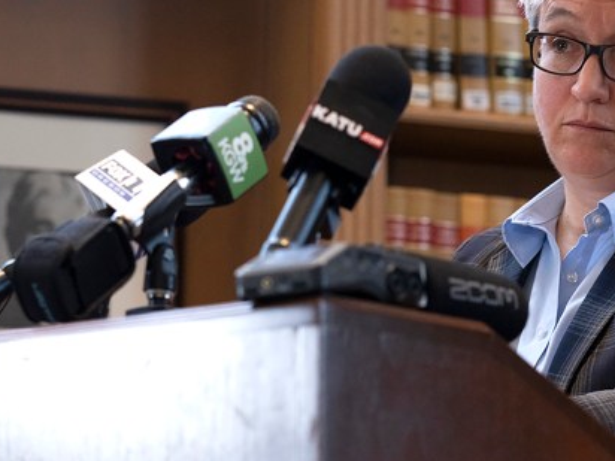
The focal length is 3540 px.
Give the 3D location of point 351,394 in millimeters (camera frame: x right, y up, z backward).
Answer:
(21, -78, -1682)

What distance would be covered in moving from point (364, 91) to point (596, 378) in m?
0.95

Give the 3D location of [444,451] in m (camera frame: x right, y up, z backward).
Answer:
(0.07, -0.11, -1.79)

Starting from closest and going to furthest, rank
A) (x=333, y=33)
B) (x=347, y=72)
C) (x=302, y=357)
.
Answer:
(x=302, y=357) → (x=347, y=72) → (x=333, y=33)

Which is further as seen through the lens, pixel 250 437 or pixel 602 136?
pixel 602 136

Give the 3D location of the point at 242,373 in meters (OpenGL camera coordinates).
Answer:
(-0.03, -0.07, -1.73)

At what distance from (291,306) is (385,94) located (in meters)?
0.46

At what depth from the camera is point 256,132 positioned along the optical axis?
2.40m

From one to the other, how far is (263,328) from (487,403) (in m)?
0.18

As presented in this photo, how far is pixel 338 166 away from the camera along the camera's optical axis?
2080mm

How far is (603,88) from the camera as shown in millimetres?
3500

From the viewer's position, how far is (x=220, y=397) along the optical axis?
175cm

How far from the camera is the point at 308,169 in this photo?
2100 millimetres

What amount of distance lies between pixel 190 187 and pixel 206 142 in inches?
1.7

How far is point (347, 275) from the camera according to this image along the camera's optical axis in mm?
1744

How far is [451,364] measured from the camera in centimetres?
181

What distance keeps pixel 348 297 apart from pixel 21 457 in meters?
0.28

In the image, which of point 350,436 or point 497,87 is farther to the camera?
point 497,87

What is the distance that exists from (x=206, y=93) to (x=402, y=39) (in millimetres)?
521

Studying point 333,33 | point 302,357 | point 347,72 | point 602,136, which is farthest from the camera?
point 333,33

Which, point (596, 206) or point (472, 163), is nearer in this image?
point (596, 206)

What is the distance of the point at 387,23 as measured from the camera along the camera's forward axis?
21.9 feet

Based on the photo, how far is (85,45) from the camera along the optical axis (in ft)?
22.7
